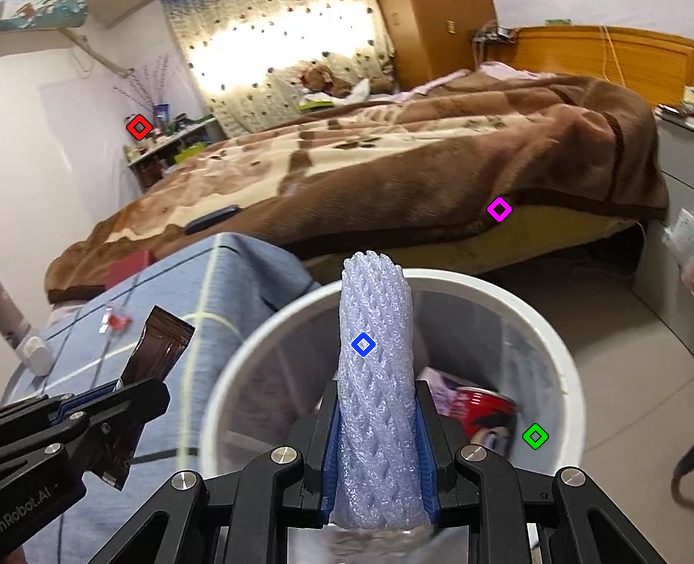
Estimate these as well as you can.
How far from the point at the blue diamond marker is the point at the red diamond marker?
The direct distance between the point at the red diamond marker and the point at the blue diamond marker works out to 2.802 m.
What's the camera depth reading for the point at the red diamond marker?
In camera coordinates, the point at the red diamond marker has a depth of 2.013 m.
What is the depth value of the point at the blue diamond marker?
The camera sees the point at the blue diamond marker at a depth of 0.110 m.
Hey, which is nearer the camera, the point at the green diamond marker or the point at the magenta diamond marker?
Of the point at the green diamond marker and the point at the magenta diamond marker, the one in front from the camera's view is the point at the green diamond marker.
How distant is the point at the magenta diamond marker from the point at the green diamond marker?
The point at the green diamond marker and the point at the magenta diamond marker sit about 0.477 m from each other.
